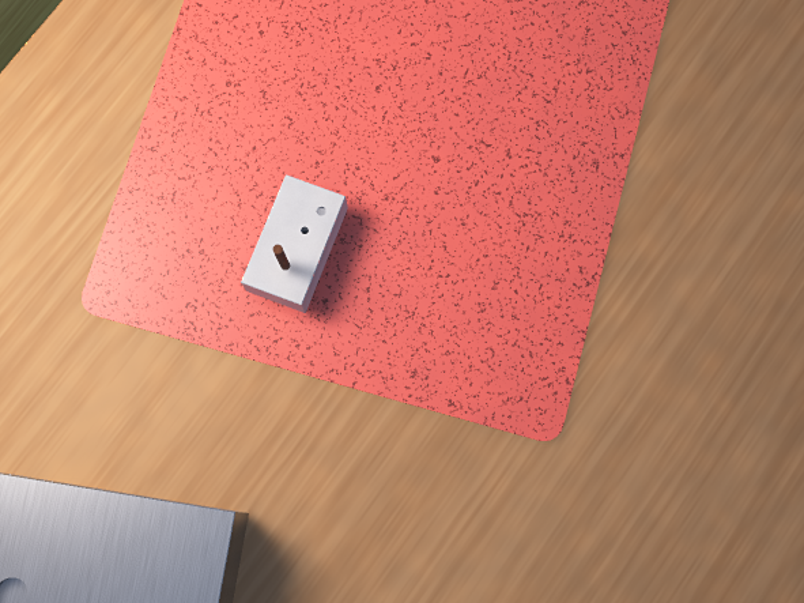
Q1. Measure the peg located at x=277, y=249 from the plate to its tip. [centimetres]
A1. 4cm.

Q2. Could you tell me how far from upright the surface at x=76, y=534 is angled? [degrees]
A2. 90 deg.

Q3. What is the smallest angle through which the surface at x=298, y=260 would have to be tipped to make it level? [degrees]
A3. 0 deg.

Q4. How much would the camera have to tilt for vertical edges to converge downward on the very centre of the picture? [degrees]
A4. 12 deg.

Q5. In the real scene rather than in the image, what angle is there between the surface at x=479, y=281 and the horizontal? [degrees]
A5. 0 deg.

